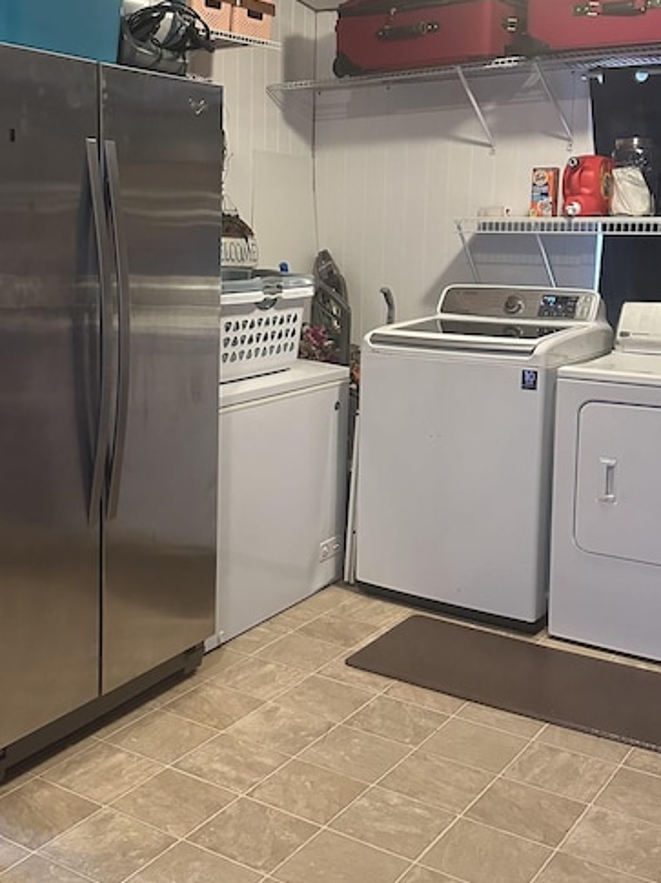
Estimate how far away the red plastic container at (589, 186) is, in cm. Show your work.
Edges: (586, 155), (586, 217)
Physical span: about 22.5 cm
Span in the image = 217 - 155 = 62 px
Focal length: about 1040 px
Depth = focal length * physical span / span in the image = 1040 * 22.5 / 62 = 377.4 cm
